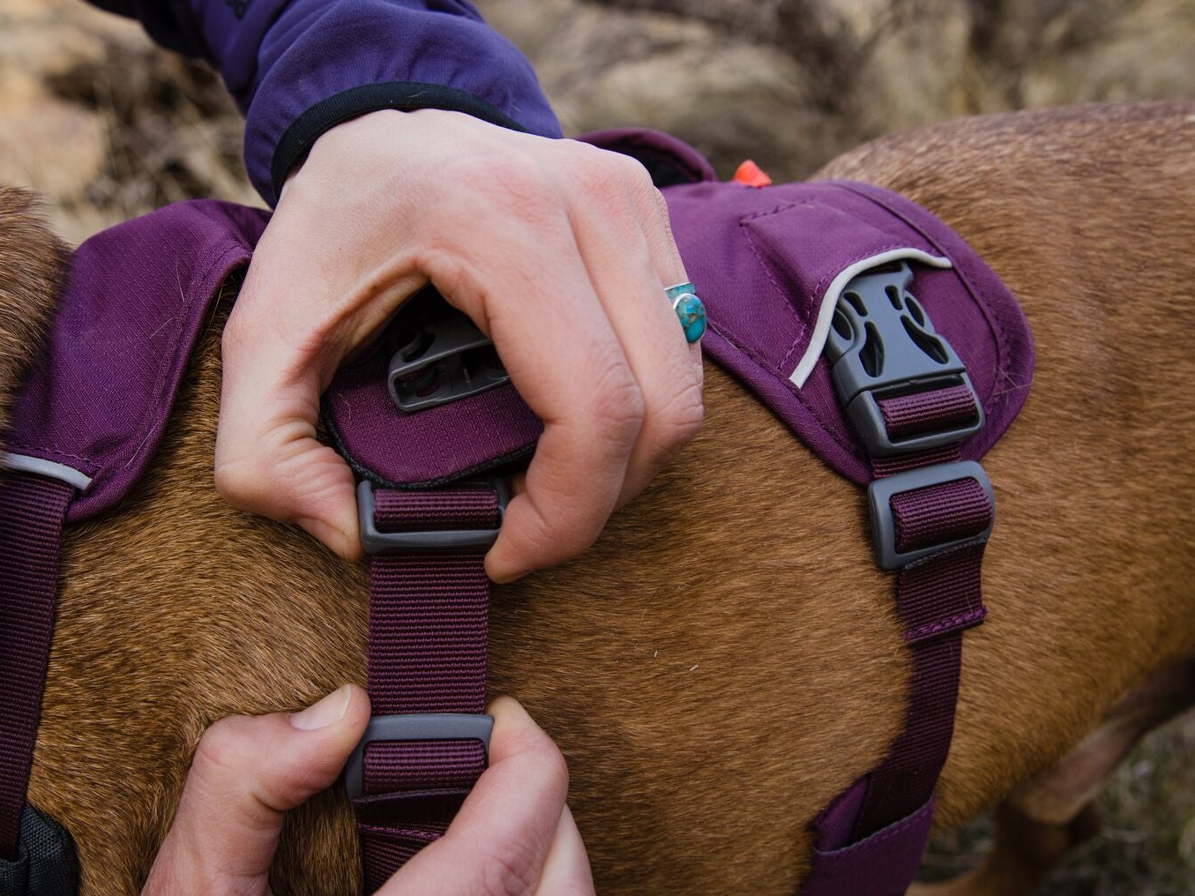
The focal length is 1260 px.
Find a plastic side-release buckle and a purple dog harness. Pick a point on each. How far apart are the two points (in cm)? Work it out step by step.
Plastic side-release buckle: at (892, 361), depth ≈ 46.1 cm
Purple dog harness: at (433, 519), depth ≈ 41.7 cm
Gap in the image plane ≈ 17.7 cm
Depth gap = 46.1 - 41.7 = 4.4 cm
Straight-line distance = √(gap in the image plane² + depth gap²) = √(17.7² + 4.4²) = 18.2 cm
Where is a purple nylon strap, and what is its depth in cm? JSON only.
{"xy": [933, 638], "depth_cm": 48.5}
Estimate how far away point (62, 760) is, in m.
0.438
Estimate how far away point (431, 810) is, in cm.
43.2
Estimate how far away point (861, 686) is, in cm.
48.2
